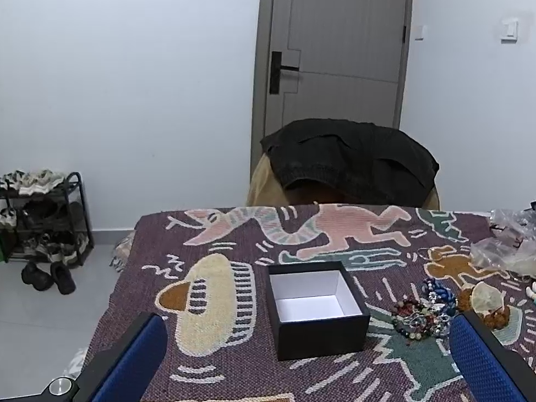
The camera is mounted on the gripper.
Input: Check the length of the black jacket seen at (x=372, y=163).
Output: 19.4 inches
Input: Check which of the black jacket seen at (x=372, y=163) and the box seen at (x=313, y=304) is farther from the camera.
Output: The black jacket
